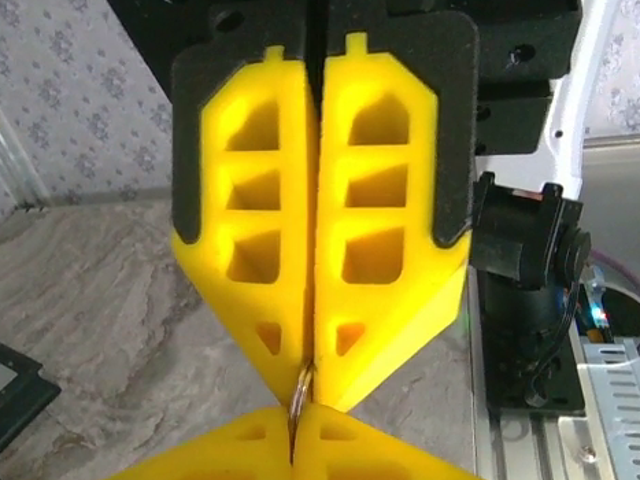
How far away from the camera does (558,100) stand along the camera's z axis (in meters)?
0.377

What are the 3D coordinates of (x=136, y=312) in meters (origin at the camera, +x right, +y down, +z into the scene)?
(-0.211, 0.083, 0.604)

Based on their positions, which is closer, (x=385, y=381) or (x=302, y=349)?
(x=302, y=349)

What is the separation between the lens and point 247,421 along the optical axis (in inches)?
3.24

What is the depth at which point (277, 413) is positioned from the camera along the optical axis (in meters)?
0.086

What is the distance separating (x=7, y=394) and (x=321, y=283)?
1.658ft

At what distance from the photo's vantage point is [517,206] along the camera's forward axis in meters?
0.390

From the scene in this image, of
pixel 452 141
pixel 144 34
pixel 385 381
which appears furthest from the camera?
pixel 385 381

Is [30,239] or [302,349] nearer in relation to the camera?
[302,349]

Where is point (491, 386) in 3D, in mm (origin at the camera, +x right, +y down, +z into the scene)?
(137, 118, 443)

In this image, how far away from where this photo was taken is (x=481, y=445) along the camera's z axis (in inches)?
16.26

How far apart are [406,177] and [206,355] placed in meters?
0.473

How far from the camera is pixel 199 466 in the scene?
0.230 ft

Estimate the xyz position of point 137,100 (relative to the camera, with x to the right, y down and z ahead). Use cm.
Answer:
(-27.4, -20.9, 78.8)

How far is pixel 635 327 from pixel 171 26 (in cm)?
48.4

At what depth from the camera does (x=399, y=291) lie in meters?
0.091

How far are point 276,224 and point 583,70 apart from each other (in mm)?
351

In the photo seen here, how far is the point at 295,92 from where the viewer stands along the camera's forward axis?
97mm

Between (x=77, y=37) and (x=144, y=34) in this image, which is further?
(x=77, y=37)

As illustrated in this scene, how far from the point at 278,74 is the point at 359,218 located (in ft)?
0.100

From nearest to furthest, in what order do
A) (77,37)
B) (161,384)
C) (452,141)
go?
(452,141) < (161,384) < (77,37)

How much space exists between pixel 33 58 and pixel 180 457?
2.824 feet

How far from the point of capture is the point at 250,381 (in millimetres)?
496
